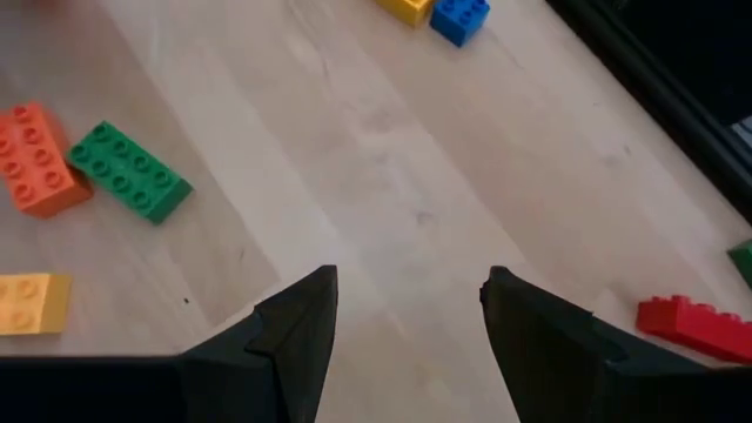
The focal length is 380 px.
**Question:** To place the red block @ (x=683, y=322) at the orange block @ (x=32, y=293), which direction across the image would it travel, left or right? Return JSON.
**Answer:** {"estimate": "left"}

**Question:** Going sideways, which direction moves the gripper away from the green block @ (x=108, y=156): right or left? Return JSON.
**Answer:** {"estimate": "right"}

**Question:** To steer the gripper away from the red block @ (x=683, y=322), which vertical direction in the image is correct? Return JSON.
**Answer:** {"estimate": "up"}

**Question:** Across the image, toward the blue block @ (x=458, y=18), which way does the red block @ (x=683, y=322) need to go? Left or right? Return JSON.
**Answer:** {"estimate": "left"}

**Question:** relative to the blue block @ (x=458, y=18), is the red block @ (x=683, y=322) down or up in the photo
Return JSON.
**Answer:** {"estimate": "down"}

